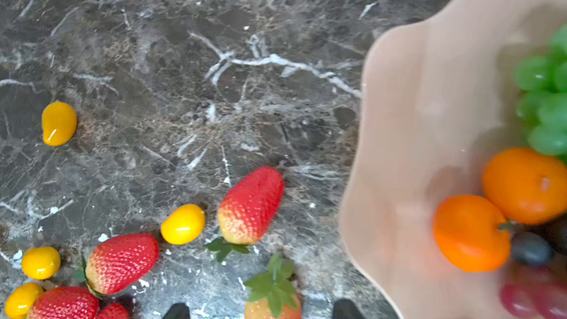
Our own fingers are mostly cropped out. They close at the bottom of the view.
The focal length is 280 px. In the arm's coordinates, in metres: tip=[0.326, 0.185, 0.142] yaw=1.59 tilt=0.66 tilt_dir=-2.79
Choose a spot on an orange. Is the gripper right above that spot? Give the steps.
Orange: at (527, 181)
Spot straight below the gripper: (301, 250)
Error right in the image ≈ 0.135 m
Error up in the image ≈ 0.045 m
Image right, in the arm's axes = (cos(yaw), sin(yaw)) = (cos(1.59), sin(1.59)) = (-0.019, 1.000)
Image up, in the arm's axes = (-sin(yaw), cos(yaw)) = (-1.000, -0.019)
Move = error right * image right + error up * image up = 0.135 * (-0.019, 1.000) + 0.045 * (-1.000, -0.019) = (-0.048, 0.134) m
Goal = tip + move = (0.326, 0.185) + (-0.048, 0.134) = (0.278, 0.319) m
Distance to move = sqrt((-0.048)^2 + 0.134^2) = 0.142 m
Lined up (within 0.02 m)? 0.142 >= 0.02, so no
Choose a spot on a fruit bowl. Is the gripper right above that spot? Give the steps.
Fruit bowl: at (440, 93)
Spot straight below the gripper: (301, 250)
Error right in the image ≈ 0.097 m
Error up in the image ≈ 0.101 m
Image right, in the arm's axes = (cos(yaw), sin(yaw)) = (cos(1.59), sin(1.59)) = (-0.019, 1.000)
Image up, in the arm's axes = (-sin(yaw), cos(yaw)) = (-1.000, -0.019)
Move = error right * image right + error up * image up = 0.097 * (-0.019, 1.000) + 0.101 * (-1.000, -0.019) = (-0.103, 0.095) m
Goal = tip + move = (0.326, 0.185) + (-0.103, 0.095) = (0.223, 0.280) m
Distance to move = sqrt((-0.103)^2 + 0.095^2) = 0.140 m
Lined up (within 0.02 m)? 0.140 >= 0.02, so no
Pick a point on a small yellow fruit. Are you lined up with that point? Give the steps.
Small yellow fruit: at (183, 226)
Spot straight below the gripper: (301, 250)
Error right in the image ≈ -0.091 m
Error up in the image ≈ 0.017 m
Image right, in the arm's axes = (cos(yaw), sin(yaw)) = (cos(1.59), sin(1.59)) = (-0.019, 1.000)
Image up, in the arm's axes = (-sin(yaw), cos(yaw)) = (-1.000, -0.019)
Move = error right * image right + error up * image up = -0.091 * (-0.019, 1.000) + 0.017 * (-1.000, -0.019) = (-0.015, -0.091) m
Goal = tip + move = (0.326, 0.185) + (-0.015, -0.091) = (0.311, 0.094) m
Distance to move = sqrt((-0.015)^2 + (-0.091)^2) = 0.092 m
Lined up (within 0.02 m)? 0.092 >= 0.02, so no
